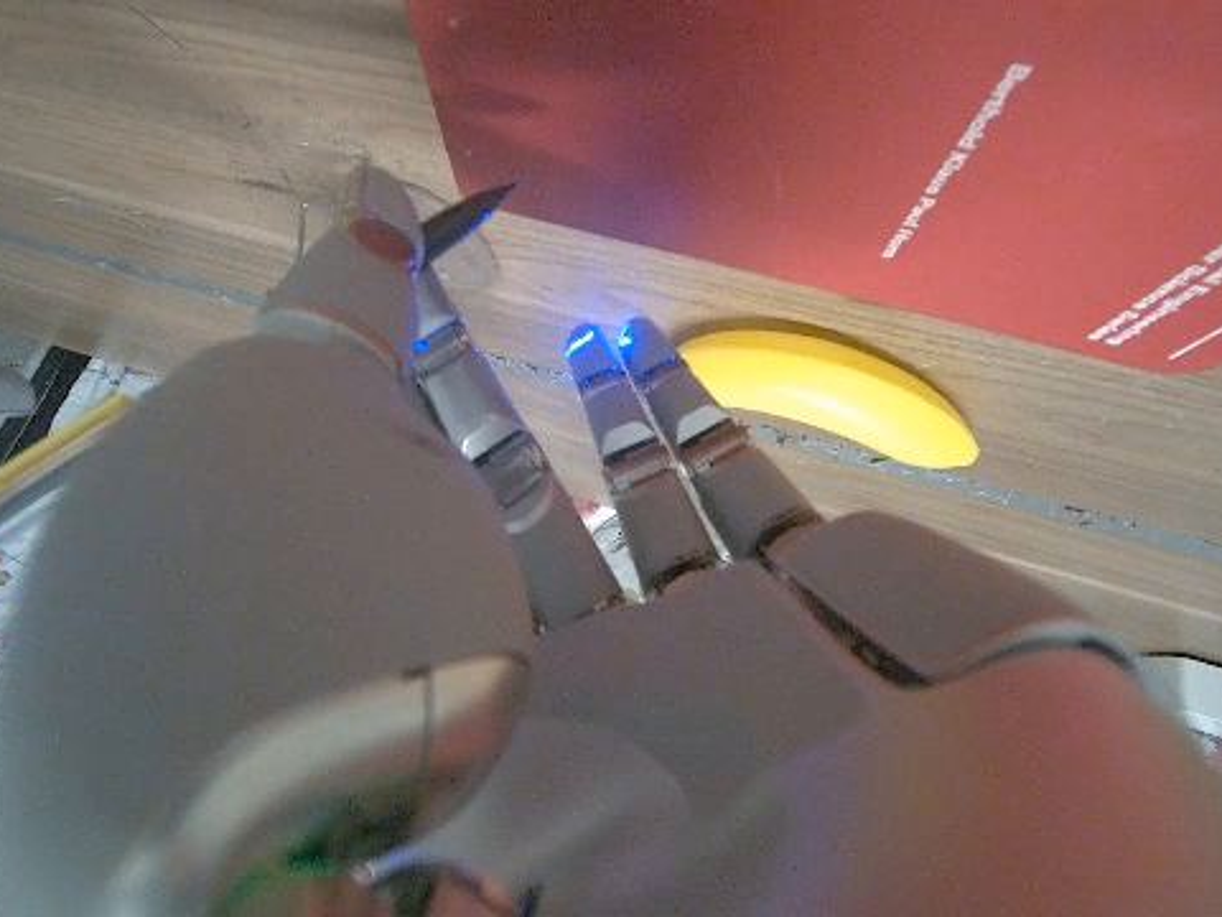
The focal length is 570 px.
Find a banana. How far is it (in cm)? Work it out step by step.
Position in the image: (782, 373)
Edges: (684, 344), (971, 434)
Size in pixels = √((971 - 684)² + (434 - 344)²) = 301 px
Real size ≈ 13.9 cm
Depth = focal length · real size / size in pixels = 570 · 13.9 / 301 = 26.3 cm
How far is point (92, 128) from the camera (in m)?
0.282
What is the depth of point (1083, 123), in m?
0.118
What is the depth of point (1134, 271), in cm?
14.4
